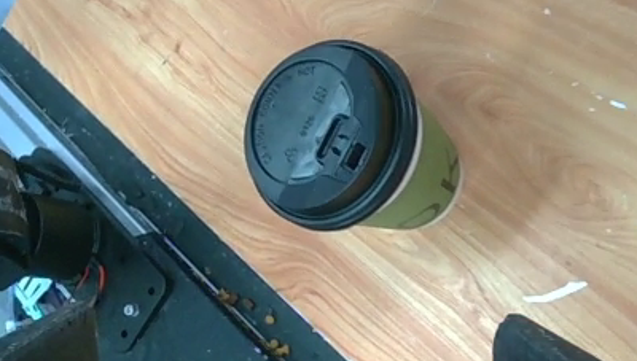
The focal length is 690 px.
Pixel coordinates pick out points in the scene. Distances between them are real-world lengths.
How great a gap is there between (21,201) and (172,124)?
12.7 cm

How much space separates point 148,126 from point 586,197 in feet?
1.093

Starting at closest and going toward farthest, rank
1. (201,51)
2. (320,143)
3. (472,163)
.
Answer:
(320,143), (472,163), (201,51)

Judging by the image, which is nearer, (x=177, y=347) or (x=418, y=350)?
(x=418, y=350)

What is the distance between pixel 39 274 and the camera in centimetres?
49.7

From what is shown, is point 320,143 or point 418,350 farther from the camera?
point 418,350

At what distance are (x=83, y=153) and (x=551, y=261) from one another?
394 mm

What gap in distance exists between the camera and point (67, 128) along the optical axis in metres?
0.598

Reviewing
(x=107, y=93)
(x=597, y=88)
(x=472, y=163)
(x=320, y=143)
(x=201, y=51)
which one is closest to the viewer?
(x=320, y=143)

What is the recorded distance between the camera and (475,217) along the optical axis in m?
0.397

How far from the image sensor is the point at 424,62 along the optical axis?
433mm

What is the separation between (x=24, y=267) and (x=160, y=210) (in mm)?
112

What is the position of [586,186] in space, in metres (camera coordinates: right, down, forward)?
(0.145, 0.004, 0.369)

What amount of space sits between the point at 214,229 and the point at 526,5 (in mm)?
254

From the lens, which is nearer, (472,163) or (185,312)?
(472,163)

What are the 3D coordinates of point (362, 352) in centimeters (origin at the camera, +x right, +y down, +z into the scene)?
(2.7, 10.6, 41.5)

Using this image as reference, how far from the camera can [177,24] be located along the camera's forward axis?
54.8 cm

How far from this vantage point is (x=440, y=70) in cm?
42.7

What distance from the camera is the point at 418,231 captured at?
41.3cm

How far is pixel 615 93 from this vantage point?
14.65 inches

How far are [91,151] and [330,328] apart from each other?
274mm

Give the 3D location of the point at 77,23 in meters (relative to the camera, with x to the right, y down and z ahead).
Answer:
(-0.211, -0.137, 0.611)

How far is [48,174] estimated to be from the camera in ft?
1.835
